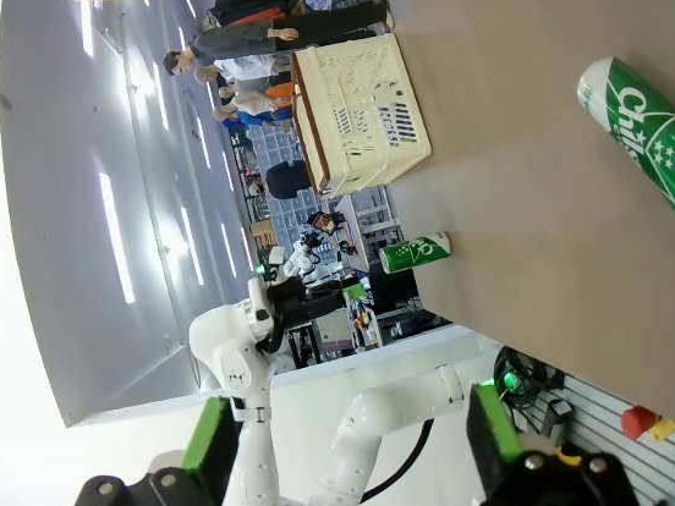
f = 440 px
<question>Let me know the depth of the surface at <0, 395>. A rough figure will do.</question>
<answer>1.96 meters</answer>
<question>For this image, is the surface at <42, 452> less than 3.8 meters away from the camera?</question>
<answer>Yes</answer>
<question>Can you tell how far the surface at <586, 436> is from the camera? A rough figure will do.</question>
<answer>0.64 meters</answer>
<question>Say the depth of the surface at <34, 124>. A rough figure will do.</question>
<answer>2.39 meters</answer>
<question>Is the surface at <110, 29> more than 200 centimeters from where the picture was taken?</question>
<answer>Yes</answer>
